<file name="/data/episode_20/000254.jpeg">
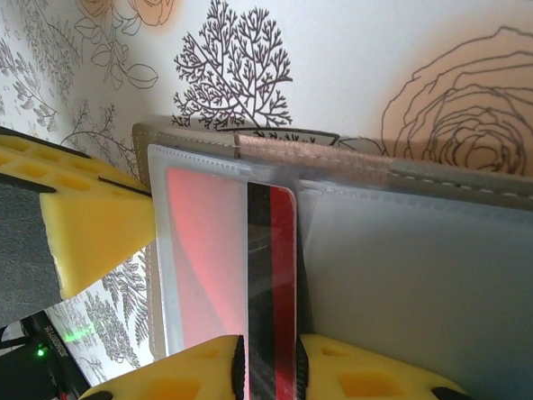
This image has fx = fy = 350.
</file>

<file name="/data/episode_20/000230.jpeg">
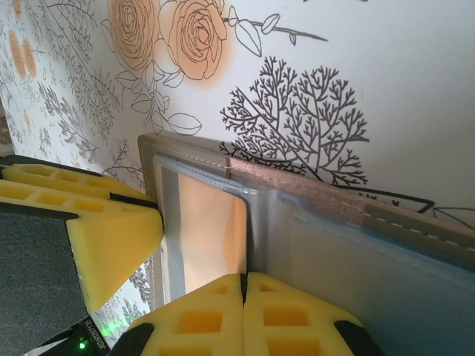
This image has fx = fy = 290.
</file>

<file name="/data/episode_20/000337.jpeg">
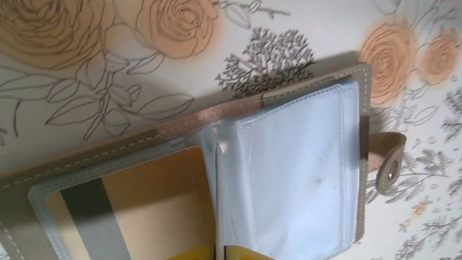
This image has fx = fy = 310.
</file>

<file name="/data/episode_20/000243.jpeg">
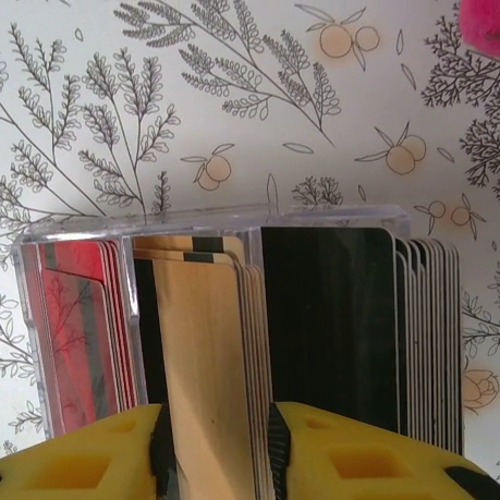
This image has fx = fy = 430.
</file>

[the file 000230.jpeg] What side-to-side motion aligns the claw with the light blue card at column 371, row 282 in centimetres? Right 2.8 cm.
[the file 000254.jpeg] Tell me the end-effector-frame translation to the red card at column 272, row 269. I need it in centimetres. Right 0.1 cm, then up 2.2 cm, then forward 0.6 cm.
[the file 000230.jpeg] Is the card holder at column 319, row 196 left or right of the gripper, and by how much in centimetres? Right 1.8 cm.
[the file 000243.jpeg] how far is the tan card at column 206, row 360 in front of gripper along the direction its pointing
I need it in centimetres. 1.9 cm.
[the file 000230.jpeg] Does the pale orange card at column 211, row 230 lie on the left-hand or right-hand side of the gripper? Left.
